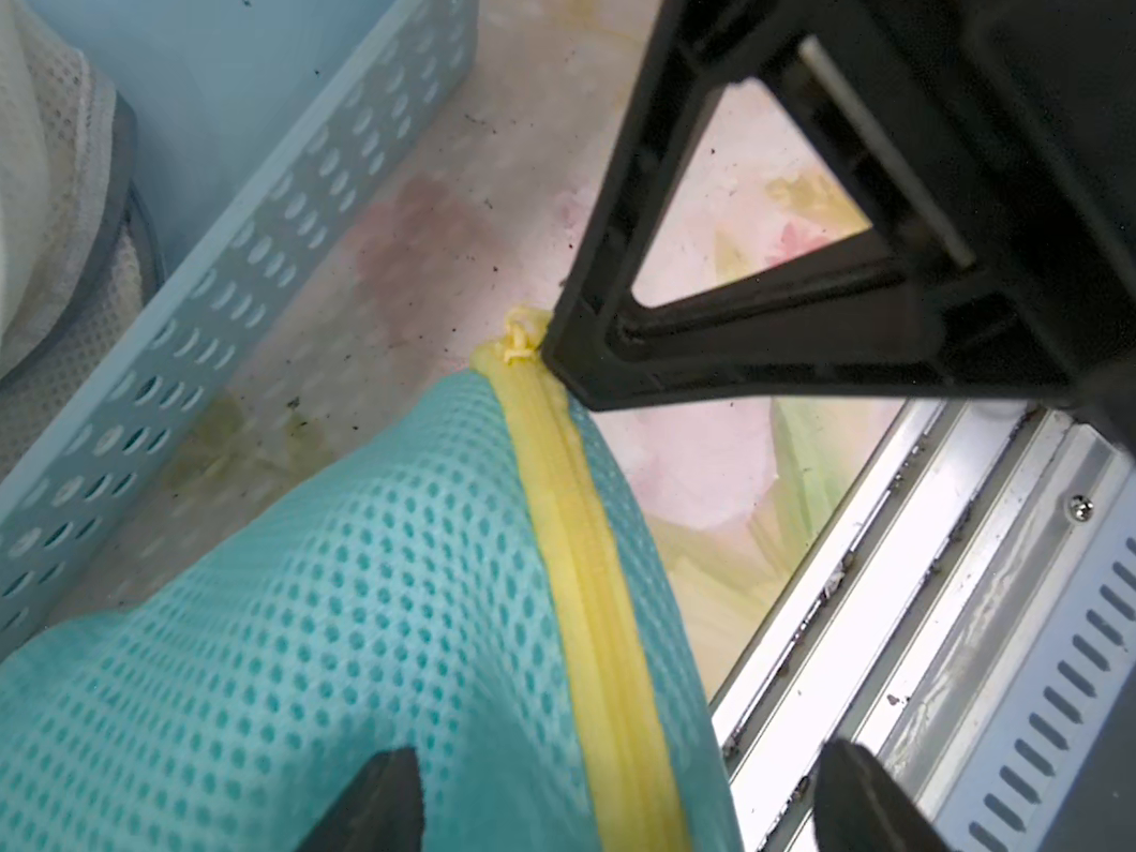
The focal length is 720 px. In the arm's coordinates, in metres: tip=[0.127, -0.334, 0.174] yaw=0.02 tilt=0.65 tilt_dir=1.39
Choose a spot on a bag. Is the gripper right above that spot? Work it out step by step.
Bag: at (273, 699)
Going straight down, the gripper lands at: (619, 789)
Offset right in the image ≈ -0.045 m
Offset up in the image ≈ 0.012 m
Image right, in the arm's axes = (cos(yaw), sin(yaw)) = (cos(0.02), sin(0.02)) = (1.000, 0.020)
Image up, in the arm's axes = (-sin(yaw), cos(yaw)) = (-0.020, 1.000)
Move = offset right × image right + offset up × image up = -0.045 × (1.000, 0.020) + 0.012 × (-0.020, 1.000) = (-0.045, 0.011) m
Goal = tip + move = (0.127, -0.334) + (-0.045, 0.011) = (0.082, -0.323) m
Length of the move = √((-0.045)² + 0.011²) = 0.046 m
Lined up (within 0.02 m)? 0.046 ≥ 0.02, so no
